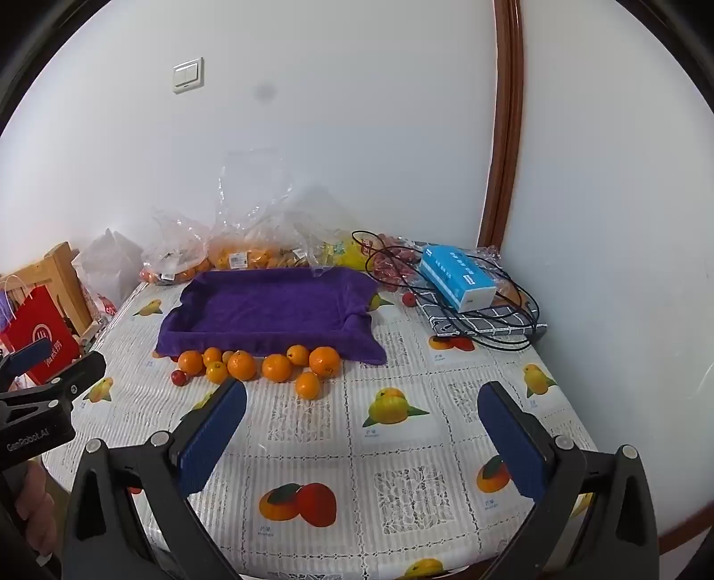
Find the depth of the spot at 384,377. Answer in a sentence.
In this image, the depth of the spot at 384,377 is roughly 15.1 inches.
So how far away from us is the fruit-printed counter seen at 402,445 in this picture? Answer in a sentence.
From the lens, the fruit-printed counter seen at 402,445 is about 11.5 inches away.
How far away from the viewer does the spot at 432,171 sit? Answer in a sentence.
The camera sees the spot at 432,171 at a depth of 24.8 inches.
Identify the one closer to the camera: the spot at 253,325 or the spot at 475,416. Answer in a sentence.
In the depth comparison of the spot at 253,325 and the spot at 475,416, the closer one is the spot at 475,416.
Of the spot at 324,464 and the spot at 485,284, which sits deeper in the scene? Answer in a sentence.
Given the spot at 324,464 and the spot at 485,284, the farther one from the lens is the spot at 485,284.
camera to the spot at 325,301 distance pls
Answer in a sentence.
Seen from the camera, the spot at 325,301 lies at a depth of 20.6 inches.
